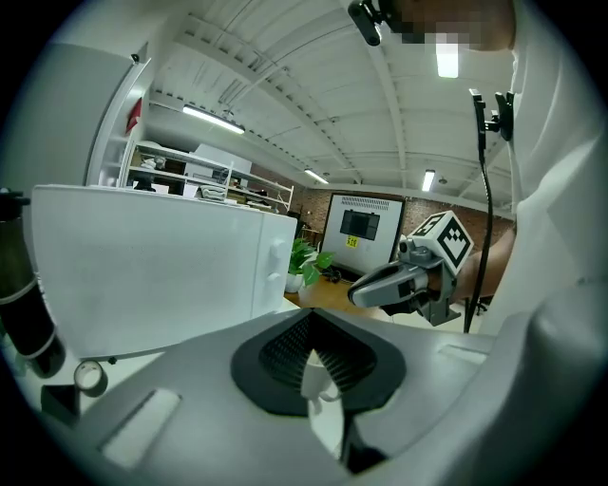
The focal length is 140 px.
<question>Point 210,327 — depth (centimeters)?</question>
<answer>21.3 cm.</answer>
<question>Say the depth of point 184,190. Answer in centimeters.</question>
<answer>Roughly 181.8 cm.</answer>
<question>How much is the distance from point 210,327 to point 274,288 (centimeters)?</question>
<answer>It comes to 15.8 cm.</answer>
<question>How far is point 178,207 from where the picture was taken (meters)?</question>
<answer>0.146 m or so.</answer>
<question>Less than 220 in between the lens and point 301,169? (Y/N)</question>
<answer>Y</answer>
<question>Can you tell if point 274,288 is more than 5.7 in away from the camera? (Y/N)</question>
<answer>Y</answer>
